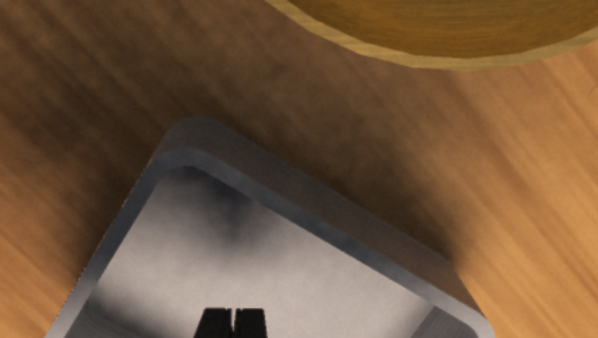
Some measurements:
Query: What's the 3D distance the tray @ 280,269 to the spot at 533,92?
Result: ~9.7 cm.
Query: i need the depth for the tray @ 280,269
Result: ~21.8 cm.
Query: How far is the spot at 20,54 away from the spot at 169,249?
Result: ~7.4 cm.
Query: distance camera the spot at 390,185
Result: ~21.5 cm.
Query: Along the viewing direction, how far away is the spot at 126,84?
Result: ~20.1 cm.
